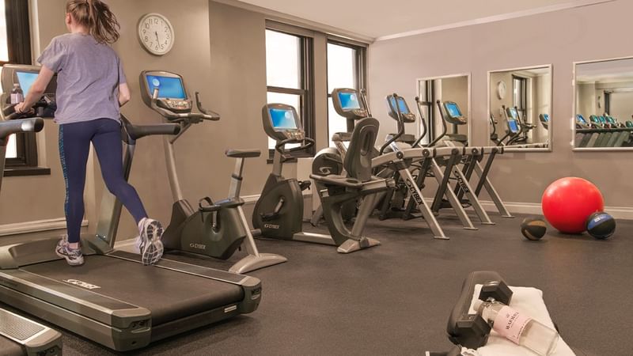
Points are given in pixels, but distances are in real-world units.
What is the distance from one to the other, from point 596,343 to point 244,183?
4448mm

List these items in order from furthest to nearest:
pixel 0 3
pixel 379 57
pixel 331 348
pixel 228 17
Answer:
1. pixel 379 57
2. pixel 228 17
3. pixel 0 3
4. pixel 331 348

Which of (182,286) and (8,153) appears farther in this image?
(8,153)

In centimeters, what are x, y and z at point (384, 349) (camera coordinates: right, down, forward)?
(31, 77, 230)

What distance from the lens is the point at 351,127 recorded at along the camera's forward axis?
5719 mm

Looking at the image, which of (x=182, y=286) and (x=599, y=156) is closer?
(x=182, y=286)

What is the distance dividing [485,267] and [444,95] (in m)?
4.09

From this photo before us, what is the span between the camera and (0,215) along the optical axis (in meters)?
3.87

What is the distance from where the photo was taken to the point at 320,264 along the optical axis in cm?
405

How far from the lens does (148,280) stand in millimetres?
2770

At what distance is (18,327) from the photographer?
1.93 metres

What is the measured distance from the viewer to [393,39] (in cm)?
793

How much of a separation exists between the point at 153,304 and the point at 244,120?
399 centimetres

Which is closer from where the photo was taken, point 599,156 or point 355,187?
point 355,187

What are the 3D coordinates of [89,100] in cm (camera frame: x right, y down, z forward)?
(-130, -44, 291)

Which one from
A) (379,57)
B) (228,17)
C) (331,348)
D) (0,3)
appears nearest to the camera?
(331,348)

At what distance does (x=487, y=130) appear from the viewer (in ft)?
23.6

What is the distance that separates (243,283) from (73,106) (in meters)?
1.39

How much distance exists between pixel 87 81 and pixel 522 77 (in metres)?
5.73

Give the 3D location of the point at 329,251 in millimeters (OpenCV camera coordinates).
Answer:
(118, 660, 4590)

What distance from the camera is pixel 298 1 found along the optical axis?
5.88 m

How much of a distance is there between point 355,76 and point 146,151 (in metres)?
4.42

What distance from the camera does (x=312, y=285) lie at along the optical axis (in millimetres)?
3438
